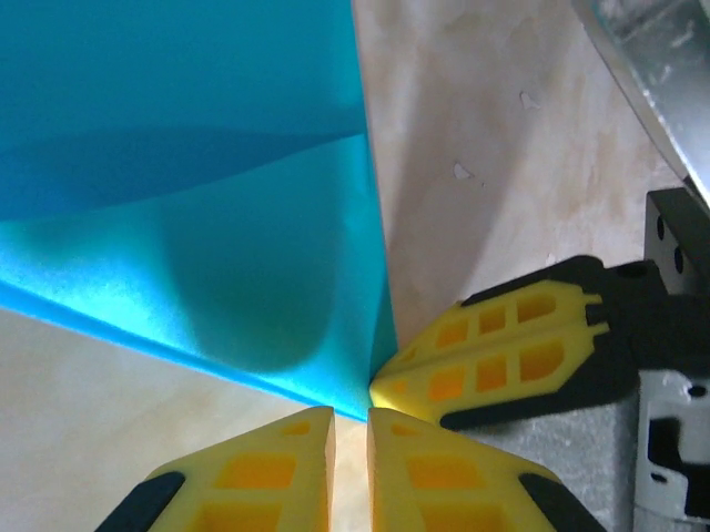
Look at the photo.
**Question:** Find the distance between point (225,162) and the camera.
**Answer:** 3.5 inches.

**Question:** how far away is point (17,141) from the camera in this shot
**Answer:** 2.7 inches.

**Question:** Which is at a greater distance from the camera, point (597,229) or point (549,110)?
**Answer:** Point (597,229).

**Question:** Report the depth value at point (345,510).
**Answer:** 5.1 inches.

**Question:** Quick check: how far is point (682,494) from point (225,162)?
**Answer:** 4.4 inches.

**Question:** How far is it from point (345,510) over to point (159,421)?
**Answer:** 2.7 inches.

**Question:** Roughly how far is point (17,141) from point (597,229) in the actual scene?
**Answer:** 9.9 inches.

